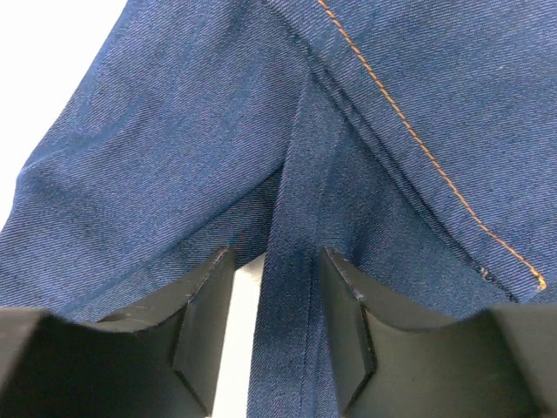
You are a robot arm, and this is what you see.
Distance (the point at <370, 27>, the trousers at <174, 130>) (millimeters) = 87
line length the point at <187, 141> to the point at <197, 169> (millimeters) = 12
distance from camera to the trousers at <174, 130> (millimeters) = 139
